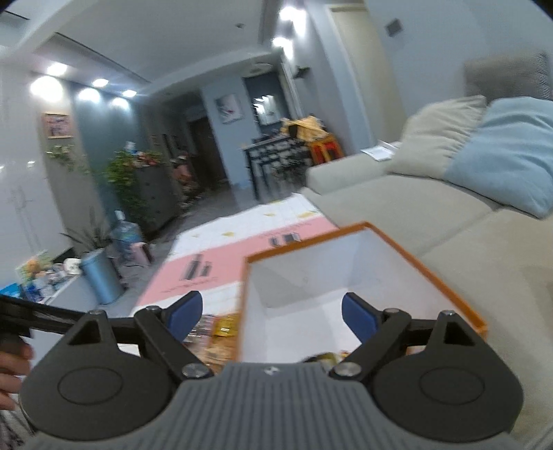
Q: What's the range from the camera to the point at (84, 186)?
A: 206.9 cm.
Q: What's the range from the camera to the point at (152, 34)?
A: 218.9 cm.
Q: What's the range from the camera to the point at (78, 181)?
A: 198.9 cm.
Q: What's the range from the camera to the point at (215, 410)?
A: 4.2 cm.
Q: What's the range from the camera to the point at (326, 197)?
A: 102.6 cm.
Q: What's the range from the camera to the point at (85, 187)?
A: 207.2 cm.
